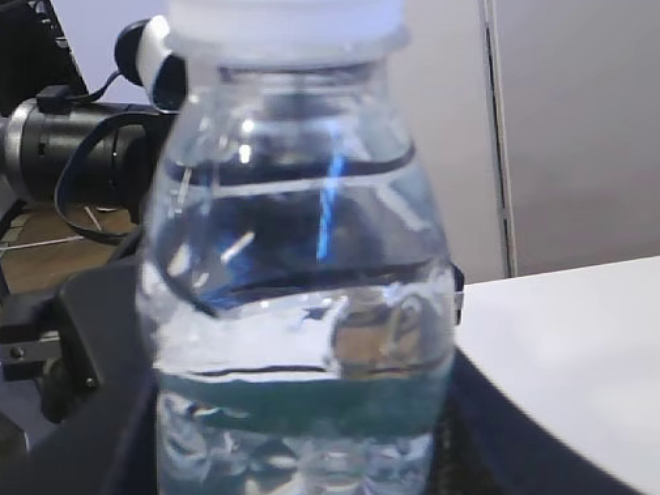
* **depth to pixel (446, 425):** 8.5 cm
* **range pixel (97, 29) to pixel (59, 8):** 6.5 cm
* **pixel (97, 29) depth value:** 104.0 cm
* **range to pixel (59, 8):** 101.6 cm
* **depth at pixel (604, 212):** 120.1 cm
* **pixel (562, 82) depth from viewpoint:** 105.0 cm
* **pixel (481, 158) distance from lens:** 112.4 cm
